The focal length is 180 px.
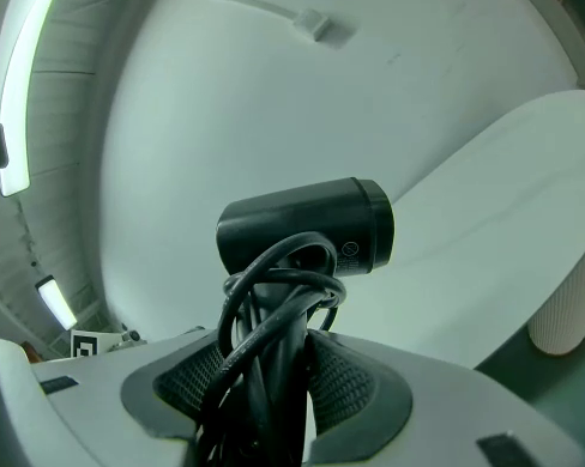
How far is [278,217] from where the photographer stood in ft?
0.406

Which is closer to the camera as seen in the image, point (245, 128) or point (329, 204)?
point (329, 204)

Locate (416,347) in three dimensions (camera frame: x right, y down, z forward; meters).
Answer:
(0.188, 0.163, 0.215)

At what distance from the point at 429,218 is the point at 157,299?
1.766 m

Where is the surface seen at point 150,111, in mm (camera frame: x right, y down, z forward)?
(-641, -591, 609)

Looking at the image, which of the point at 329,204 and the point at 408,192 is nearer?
the point at 329,204

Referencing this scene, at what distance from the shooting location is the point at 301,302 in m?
0.095

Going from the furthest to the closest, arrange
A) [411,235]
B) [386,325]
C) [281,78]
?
[281,78], [411,235], [386,325]

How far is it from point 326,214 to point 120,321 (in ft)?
11.306

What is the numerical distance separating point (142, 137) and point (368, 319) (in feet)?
3.820

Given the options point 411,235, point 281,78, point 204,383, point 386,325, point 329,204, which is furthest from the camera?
point 281,78

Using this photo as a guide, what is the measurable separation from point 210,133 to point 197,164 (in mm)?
146

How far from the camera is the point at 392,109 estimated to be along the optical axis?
1.604 feet

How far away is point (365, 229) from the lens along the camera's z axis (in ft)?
0.395

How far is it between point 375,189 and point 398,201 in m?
0.559

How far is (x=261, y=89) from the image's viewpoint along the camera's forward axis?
529mm

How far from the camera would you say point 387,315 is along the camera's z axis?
12.17 inches

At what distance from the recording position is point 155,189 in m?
0.775

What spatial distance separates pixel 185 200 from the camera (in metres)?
0.764

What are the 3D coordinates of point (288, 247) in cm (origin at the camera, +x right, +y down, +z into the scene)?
(-0.2, 0.8, 9.9)

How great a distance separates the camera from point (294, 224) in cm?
12.1

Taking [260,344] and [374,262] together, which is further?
[374,262]

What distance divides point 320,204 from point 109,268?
7.182ft
